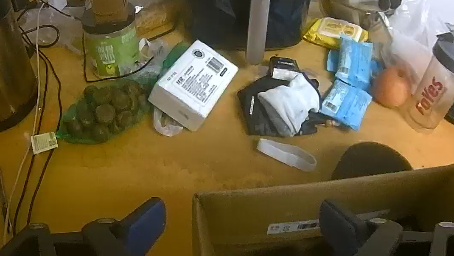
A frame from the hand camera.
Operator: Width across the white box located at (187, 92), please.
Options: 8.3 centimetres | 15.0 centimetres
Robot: 8.3 centimetres
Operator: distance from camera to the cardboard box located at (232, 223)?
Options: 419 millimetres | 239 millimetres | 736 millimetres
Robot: 239 millimetres
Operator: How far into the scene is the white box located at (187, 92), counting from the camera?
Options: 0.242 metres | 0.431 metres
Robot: 0.431 metres
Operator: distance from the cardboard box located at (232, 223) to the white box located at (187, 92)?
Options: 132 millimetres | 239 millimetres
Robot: 239 millimetres
